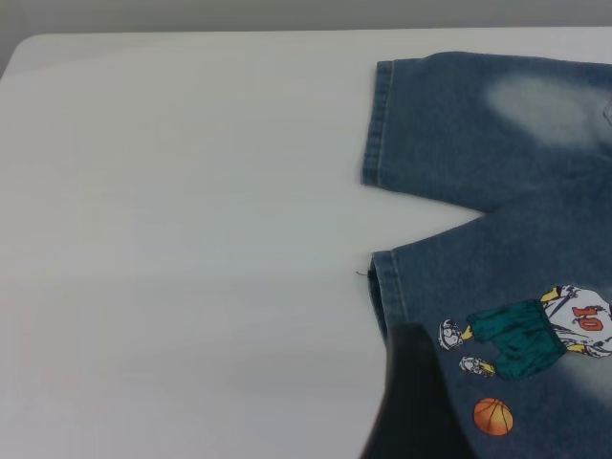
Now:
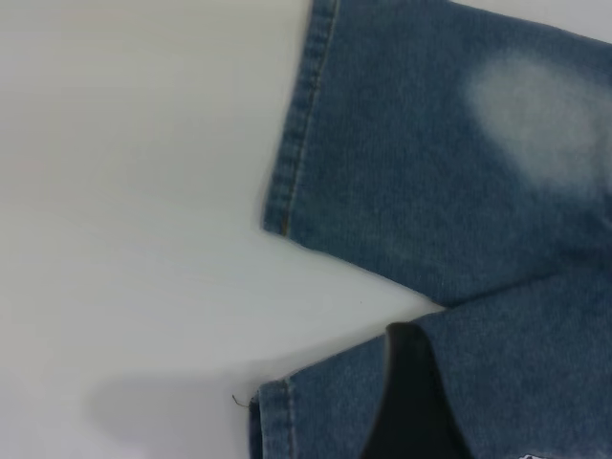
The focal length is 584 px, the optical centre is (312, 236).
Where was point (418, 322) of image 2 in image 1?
[475, 220]
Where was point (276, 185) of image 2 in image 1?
[367, 158]
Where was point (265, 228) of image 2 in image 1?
[363, 181]
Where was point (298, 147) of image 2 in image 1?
[379, 139]
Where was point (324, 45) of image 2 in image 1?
[387, 87]
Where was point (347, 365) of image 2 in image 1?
[430, 246]
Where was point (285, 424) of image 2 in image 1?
[392, 274]
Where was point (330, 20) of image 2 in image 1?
[389, 75]
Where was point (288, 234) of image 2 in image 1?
[379, 181]
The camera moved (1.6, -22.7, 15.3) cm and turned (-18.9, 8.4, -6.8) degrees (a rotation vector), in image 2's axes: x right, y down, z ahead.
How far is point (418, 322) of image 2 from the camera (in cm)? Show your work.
In image 1: (475, 220)
Lens distortion: small
Without the rotation = (475, 220) rotated by (18.9, -8.4, 6.8) degrees = (405, 37)
Shift in y = 37 - 322 = -285 px
Pixels from centre = 37 - 236 = -199 px
Depth = (focal length × move down - pixels from centre × move ahead) / shift = (584 × (-22.7) - (-199) × 15.3) / (-285) = (-13256.8 - (-3044.7)) / (-285) = -10212.1 / (-285) = 35.8 cm
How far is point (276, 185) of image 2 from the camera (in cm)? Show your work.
In image 1: (367, 158)
Lens distortion: small
Without the rotation = (367, 158) rotated by (18.9, -8.4, 6.8) degrees = (304, -51)
Shift in y = -51 - 185 = -236 px
Pixels from centre = -51 - 236 = -287 px
Depth = (focal length × move down - pixels from centre × move ahead) / shift = (584 × (-22.7) - (-287) × 15.3) / (-236) = (-13256.8 - (-4391.1)) / (-236) = -8865.7 / (-236) = 37.6 cm
